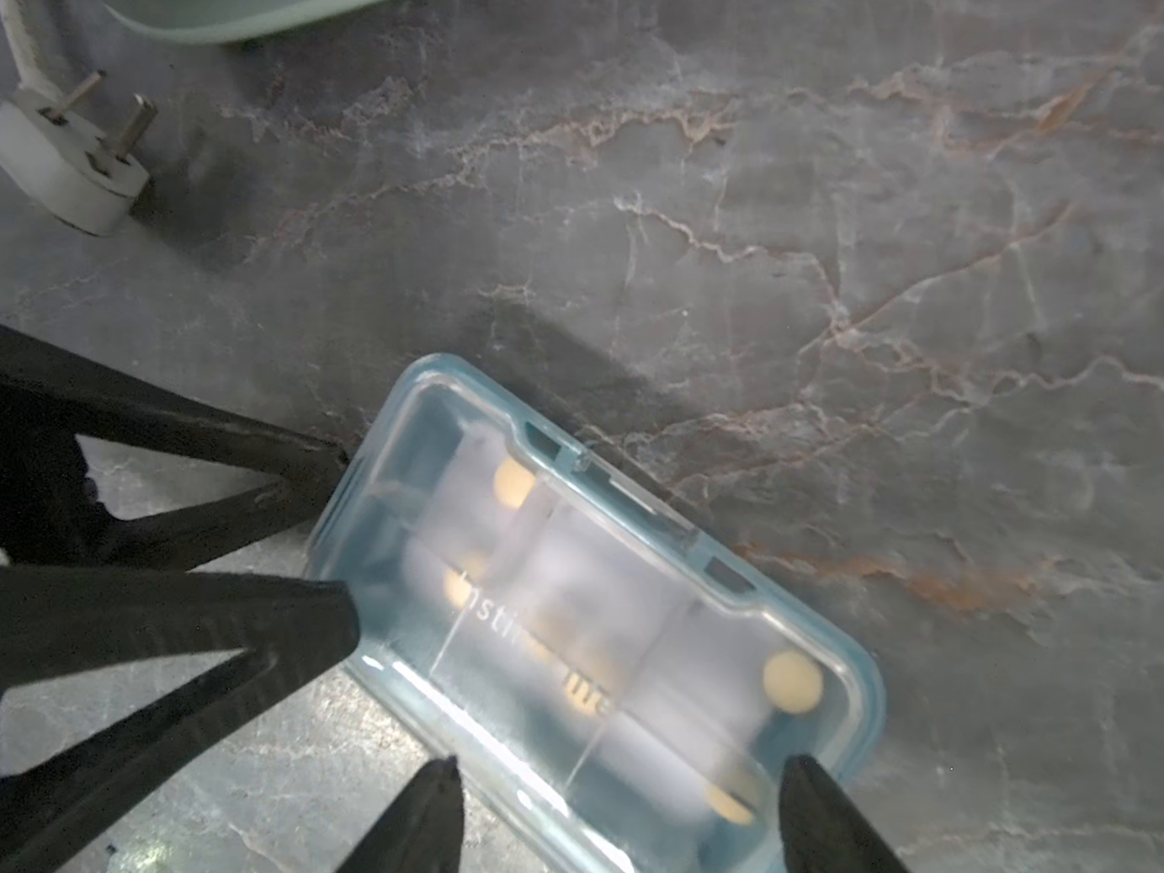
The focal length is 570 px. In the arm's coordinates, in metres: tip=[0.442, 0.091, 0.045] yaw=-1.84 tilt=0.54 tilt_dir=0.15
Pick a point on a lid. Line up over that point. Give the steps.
Lid: pixel (580, 648)
Going straight down, the gripper lands at: (646, 730)
Gap right in the picture ≈ -0.014 m
Gap up in the picture ≈ 0.015 m
Picture right, in the arm's axes = (cos(yaw), sin(yaw)) = (cos(-1.84), sin(-1.84)) = (-0.266, -0.964)
Picture up, in the arm's axes = (-sin(yaw), cos(yaw)) = (0.964, -0.266)
Move = gap right * picture right + gap up * picture up = -0.014 * (-0.266, -0.964) + 0.015 * (0.964, -0.266) = (0.018, 0.010) m
Goal = tip + move = (0.442, 0.091) + (0.018, 0.010) = (0.460, 0.101) m
Distance to move = sqrt(0.018^2 + 0.010^2) = 0.021 m
Already lined up (within 0.02 m)? 0.021 >= 0.02, so no
